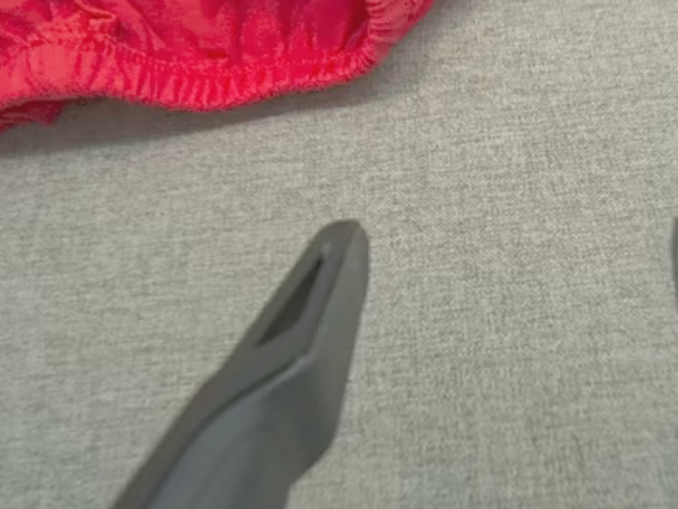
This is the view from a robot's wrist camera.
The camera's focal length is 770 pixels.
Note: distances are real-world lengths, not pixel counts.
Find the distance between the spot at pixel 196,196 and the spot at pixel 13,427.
Looks like 2.5 inches.
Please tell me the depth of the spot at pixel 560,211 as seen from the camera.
6.7 inches or so.
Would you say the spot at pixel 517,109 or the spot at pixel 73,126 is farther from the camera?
I'd go with the spot at pixel 73,126.
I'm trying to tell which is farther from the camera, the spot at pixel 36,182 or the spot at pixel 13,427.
My answer is the spot at pixel 36,182.
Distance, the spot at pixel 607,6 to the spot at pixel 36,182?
My estimate is 6.2 inches.
